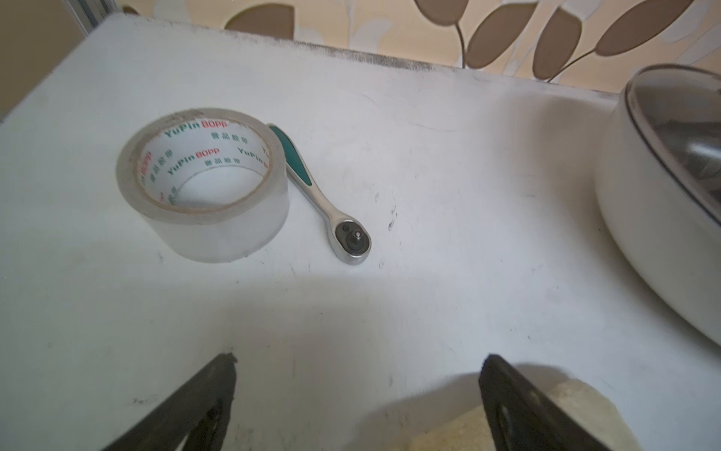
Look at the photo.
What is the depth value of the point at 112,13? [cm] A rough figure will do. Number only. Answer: 31
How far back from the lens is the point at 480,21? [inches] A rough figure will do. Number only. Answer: 14
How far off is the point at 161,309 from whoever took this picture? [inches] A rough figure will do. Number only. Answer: 6
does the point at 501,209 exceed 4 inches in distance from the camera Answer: Yes.
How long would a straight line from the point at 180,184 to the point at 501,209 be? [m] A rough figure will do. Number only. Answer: 0.28
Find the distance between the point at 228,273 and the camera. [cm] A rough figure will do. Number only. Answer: 17
